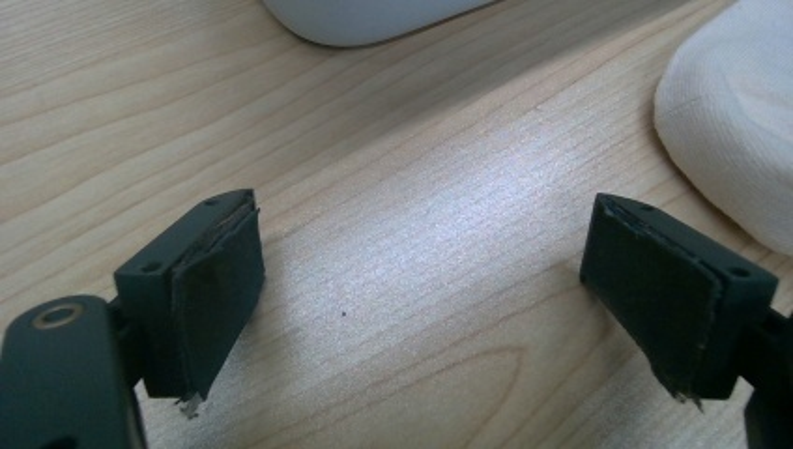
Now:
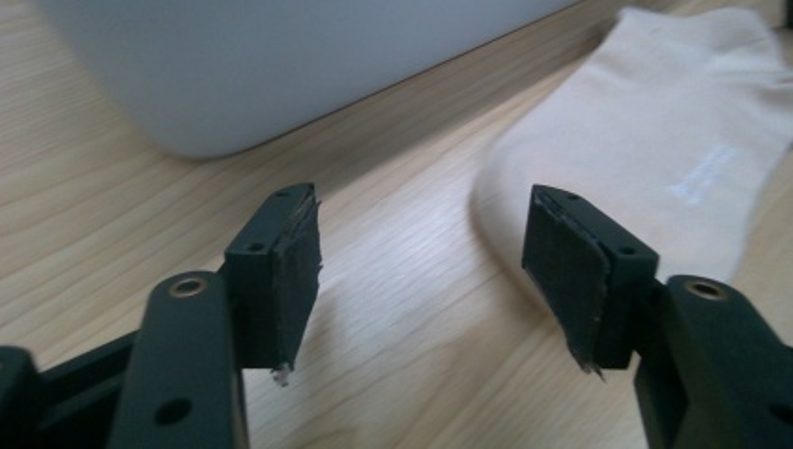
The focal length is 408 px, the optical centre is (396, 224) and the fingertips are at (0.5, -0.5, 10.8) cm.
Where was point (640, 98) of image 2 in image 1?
out of view
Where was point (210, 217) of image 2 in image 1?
[336, 116]
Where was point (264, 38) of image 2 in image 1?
out of view
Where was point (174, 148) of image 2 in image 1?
[307, 34]
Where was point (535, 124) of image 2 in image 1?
[733, 26]
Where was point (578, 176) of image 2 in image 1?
[786, 90]
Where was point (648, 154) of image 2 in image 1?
out of view
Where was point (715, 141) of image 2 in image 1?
out of view
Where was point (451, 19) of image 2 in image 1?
out of view
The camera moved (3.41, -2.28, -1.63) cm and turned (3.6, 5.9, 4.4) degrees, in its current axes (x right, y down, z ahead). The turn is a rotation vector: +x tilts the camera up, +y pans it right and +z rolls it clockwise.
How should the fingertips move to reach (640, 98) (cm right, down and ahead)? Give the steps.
In image 1: out of view, so can't triangulate
Depth: about 17.3 cm
Right of the camera: about 10.5 cm
Down from the camera: about -5.4 cm
From the fingertips = (right, down, depth) - fingertips = (10.5, -5.4, 17.3) - (0.5, -0.5, 10.8) = (10.0, -4.9, 6.5) cm
Between the fingers? no
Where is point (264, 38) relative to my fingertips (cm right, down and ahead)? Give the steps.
In image 1: out of view, so can't triangulate
Depth: about 11.6 cm
Right of the camera = (x - centre x) * depth / focal length = (264 - 396) * 11.6 / 408 = -3.8 cm
Down from the camera = (y - centre y) * depth / focal length = (38 - 224) * 11.6 / 408 = -5.3 cm
From the fingertips = (right, down, depth) - fingertips = (-3.8, -5.3, 11.6) - (0.5, -0.5, 10.8) = (-4.3, -4.8, 0.8) cm
Between the fingers? no
